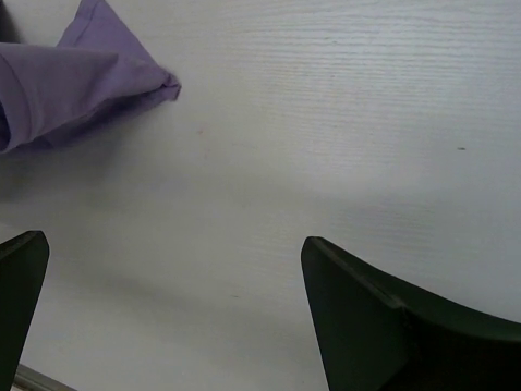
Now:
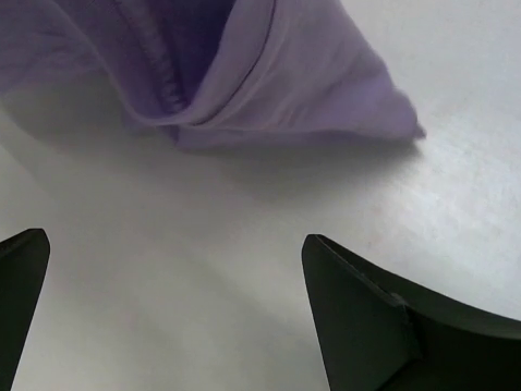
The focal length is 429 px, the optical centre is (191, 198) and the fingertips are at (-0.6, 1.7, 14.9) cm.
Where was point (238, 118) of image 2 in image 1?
[47, 124]
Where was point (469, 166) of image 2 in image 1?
[223, 77]
